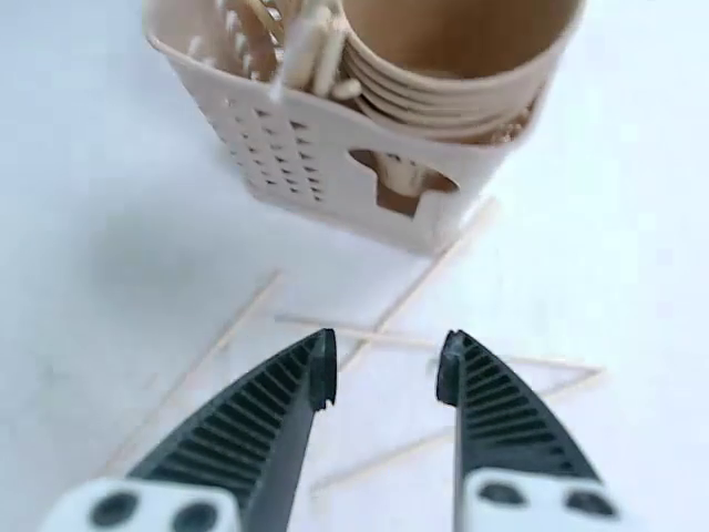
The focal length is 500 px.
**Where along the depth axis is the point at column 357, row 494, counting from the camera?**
290 mm from the camera.

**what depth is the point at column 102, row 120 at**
Around 340 mm.

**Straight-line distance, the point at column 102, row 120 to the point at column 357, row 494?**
Looks like 293 mm.

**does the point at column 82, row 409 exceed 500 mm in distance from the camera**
No

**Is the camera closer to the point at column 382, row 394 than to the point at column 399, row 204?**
No

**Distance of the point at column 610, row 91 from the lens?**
That's 338 mm.

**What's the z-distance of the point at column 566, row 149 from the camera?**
That's 330 mm.

